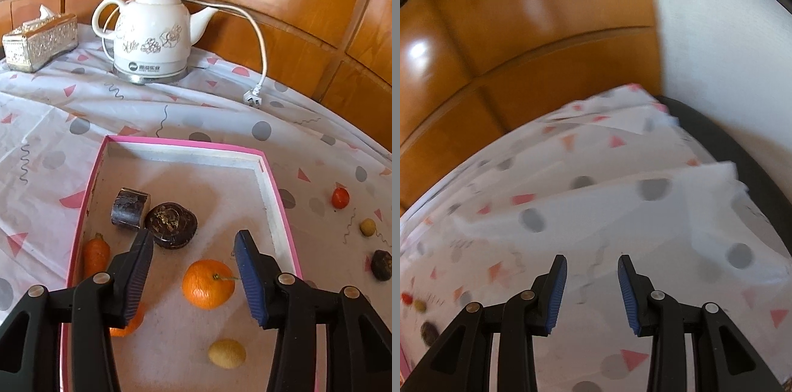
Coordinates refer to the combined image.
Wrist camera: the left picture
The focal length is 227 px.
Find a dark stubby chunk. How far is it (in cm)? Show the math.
Location: (130, 210)
Edges: (123, 228), (136, 190)
Span in the image = √((136 − 123)² + (228 − 190)²) = 40 px
True span ≈ 3.4 cm
Distance = focal length × true span / span in the image = 227 × 3.4 / 40 = 19.3 cm
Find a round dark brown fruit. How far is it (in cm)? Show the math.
Location: (171, 224)
Edges: (158, 245), (182, 206)
Span in the image = √((182 − 158)² + (245 − 206)²) = 46 px
True span ≈ 4.1 cm
Distance = focal length × true span / span in the image = 227 × 4.1 / 46 = 20.2 cm
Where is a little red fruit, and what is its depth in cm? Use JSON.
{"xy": [340, 198], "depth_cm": 27.4}
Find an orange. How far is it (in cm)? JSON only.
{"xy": [208, 283], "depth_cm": 15.1}
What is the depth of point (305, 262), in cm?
21.5
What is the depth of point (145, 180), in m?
0.24
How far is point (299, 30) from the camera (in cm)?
35.7
